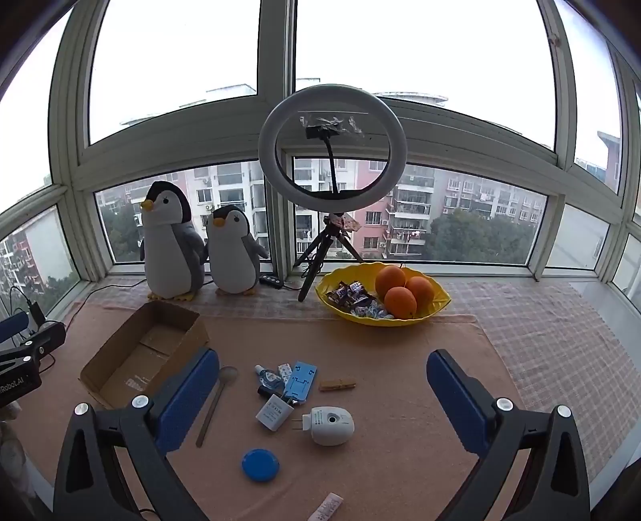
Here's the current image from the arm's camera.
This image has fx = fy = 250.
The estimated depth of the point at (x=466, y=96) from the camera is 44 cm.
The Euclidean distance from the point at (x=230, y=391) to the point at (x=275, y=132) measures 44 cm.
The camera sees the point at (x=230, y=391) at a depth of 37 cm.
